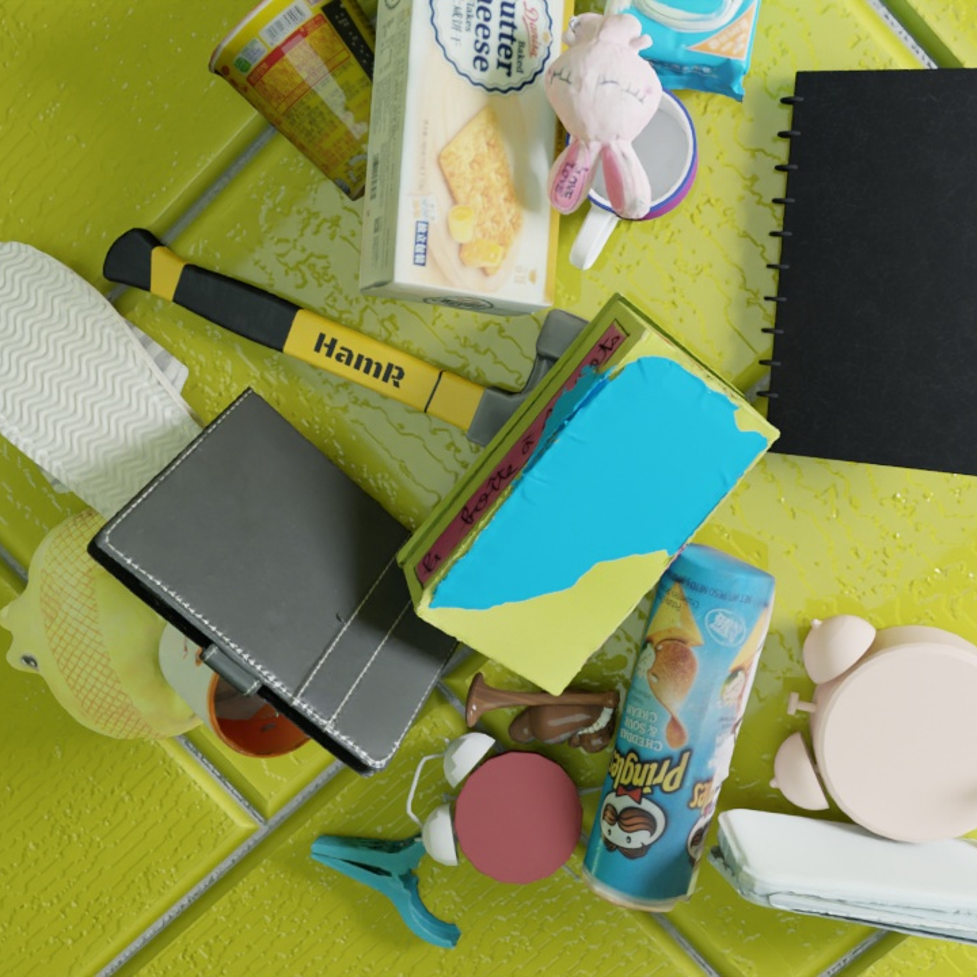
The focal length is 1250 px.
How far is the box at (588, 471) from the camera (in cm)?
76.1
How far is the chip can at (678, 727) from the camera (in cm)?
79.9
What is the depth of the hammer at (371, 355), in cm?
80.6
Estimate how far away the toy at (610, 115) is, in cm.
68.0
